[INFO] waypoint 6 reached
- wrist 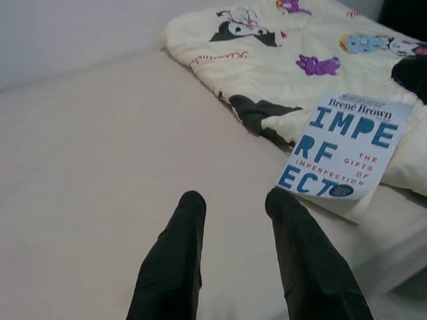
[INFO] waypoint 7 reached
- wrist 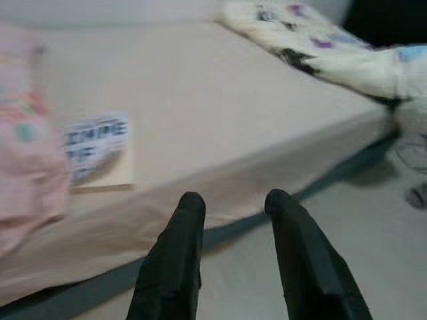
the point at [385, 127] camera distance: 103.9 cm
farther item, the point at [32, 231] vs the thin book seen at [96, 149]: the thin book seen at [96, 149]
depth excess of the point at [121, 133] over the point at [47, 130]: 15.5 cm
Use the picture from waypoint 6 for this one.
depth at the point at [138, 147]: 59.1 cm
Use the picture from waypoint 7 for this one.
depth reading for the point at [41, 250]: 42.1 cm
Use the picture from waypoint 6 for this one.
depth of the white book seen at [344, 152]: 44.9 cm
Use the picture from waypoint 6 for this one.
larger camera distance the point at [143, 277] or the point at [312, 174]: the point at [312, 174]
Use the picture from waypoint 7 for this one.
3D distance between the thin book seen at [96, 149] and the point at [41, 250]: 21.7 cm
